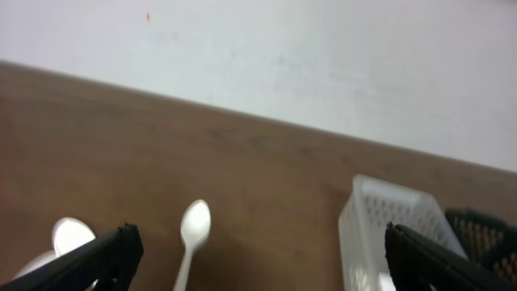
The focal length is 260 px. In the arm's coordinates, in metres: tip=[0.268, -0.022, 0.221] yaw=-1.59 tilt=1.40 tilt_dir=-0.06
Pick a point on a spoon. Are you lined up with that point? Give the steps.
Spoon: pixel (196, 217)
Where the gripper would land if lowered vertically: below the image
Gap right in the image ≈ -0.033 m
Gap up in the image ≈ 0.178 m
Image right, in the arm's axes = (cos(yaw), sin(yaw)) = (cos(-1.59), sin(-1.59)) = (-0.019, -1.000)
Image up, in the arm's axes = (-sin(yaw), cos(yaw)) = (1.000, -0.019)
Move = gap right · image right + gap up · image up = -0.033 · (-0.019, -1.000) + 0.178 · (1.000, -0.019) = (0.179, 0.030) m
Goal = tip + move = (0.268, -0.022) + (0.179, 0.030) = (0.447, 0.008) m
Distance to move = √(0.179² + 0.030²) = 0.181 m
Lined up (within 0.02 m)? 0.181 ≥ 0.02, so no
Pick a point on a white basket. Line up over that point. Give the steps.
White basket: pixel (383, 202)
Where the gripper would land if lowered vertically: below the image
Gap right in the image ≈ 0.234 m
Gap up in the image ≈ 0.213 m
Image right, in the arm's axes = (cos(yaw), sin(yaw)) = (cos(-1.59), sin(-1.59)) = (-0.019, -1.000)
Image up, in the arm's axes = (-sin(yaw), cos(yaw)) = (1.000, -0.019)
Move = gap right · image right + gap up · image up = 0.234 · (-0.019, -1.000) + 0.213 · (1.000, -0.019) = (0.209, -0.238) m
Goal = tip + move = (0.268, -0.022) + (0.209, -0.238) = (0.477, -0.260) m
Distance to move = √(0.209² + (-0.238)²) = 0.317 m
Lined up to begin with (within 0.02 m)? 0.317 ≥ 0.02, so no
